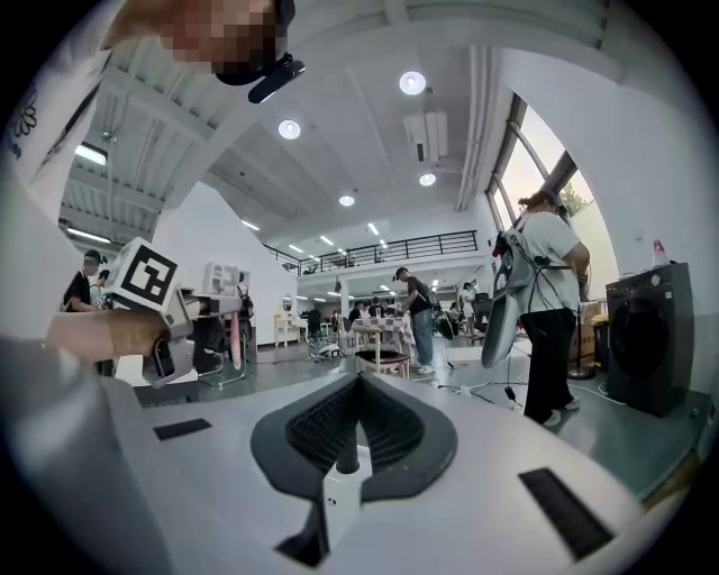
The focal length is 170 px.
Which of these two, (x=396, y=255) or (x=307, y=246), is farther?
(x=307, y=246)

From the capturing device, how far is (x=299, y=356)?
315.9cm

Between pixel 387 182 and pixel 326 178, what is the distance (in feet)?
7.352

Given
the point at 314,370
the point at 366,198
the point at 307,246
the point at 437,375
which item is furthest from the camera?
the point at 307,246

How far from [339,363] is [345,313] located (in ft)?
11.290

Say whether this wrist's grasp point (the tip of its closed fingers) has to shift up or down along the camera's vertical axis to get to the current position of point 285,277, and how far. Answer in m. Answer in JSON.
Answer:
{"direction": "up", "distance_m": 0.397}

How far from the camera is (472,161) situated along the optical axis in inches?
135.09

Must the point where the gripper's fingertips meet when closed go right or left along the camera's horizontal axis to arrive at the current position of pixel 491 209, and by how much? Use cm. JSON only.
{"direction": "right", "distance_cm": 392.8}

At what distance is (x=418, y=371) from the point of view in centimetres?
203.4

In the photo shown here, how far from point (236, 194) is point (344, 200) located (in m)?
4.335

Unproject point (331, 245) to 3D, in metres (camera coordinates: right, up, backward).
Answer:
(-1.403, 2.060, -7.743)

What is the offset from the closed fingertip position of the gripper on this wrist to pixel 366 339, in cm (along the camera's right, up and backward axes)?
(6.3, -52.4, -178.5)

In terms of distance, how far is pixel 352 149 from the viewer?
435.5 cm

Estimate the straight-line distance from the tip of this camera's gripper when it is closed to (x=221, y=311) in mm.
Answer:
226

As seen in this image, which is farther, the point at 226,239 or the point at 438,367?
the point at 226,239

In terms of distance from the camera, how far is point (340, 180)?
5594 mm

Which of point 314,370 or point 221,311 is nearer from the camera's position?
point 221,311

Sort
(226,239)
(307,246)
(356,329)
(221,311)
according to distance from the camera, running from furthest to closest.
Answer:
(307,246) → (226,239) → (356,329) → (221,311)

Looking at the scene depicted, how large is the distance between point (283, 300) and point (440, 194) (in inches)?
261.16

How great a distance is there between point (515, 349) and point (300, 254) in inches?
350.83

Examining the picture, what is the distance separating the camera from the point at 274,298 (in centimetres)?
433.6

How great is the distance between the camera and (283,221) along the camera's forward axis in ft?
24.925

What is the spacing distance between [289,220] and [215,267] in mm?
5820

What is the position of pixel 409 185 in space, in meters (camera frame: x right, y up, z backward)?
(1.828, 3.982, -5.812)

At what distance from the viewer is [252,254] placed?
370.8 cm

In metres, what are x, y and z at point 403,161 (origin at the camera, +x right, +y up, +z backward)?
(1.380, 4.224, -4.728)

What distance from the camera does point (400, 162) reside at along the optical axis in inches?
188.35
